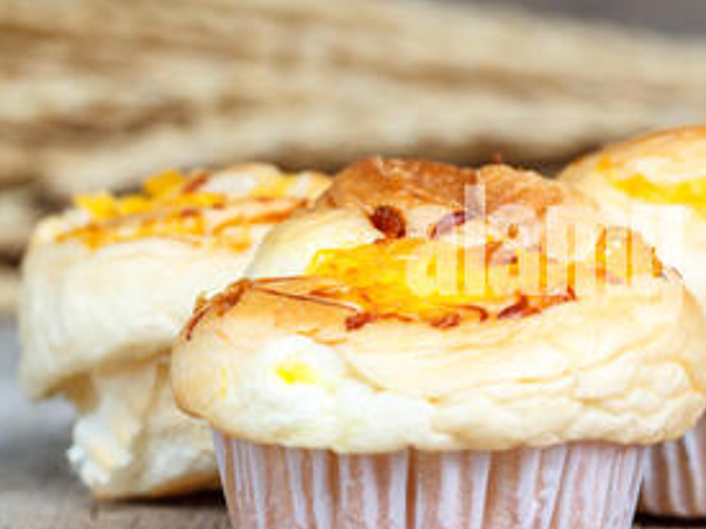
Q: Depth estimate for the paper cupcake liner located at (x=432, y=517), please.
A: 0.376m
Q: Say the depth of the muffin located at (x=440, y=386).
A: 0.366m
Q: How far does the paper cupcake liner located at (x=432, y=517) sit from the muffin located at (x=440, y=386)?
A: 0.022m
